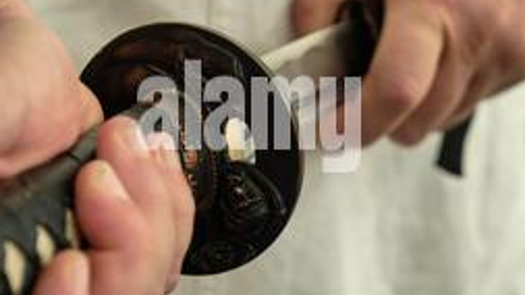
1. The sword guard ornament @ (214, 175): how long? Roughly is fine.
Approximately 3 in
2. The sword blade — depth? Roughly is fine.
Approximately 28 in
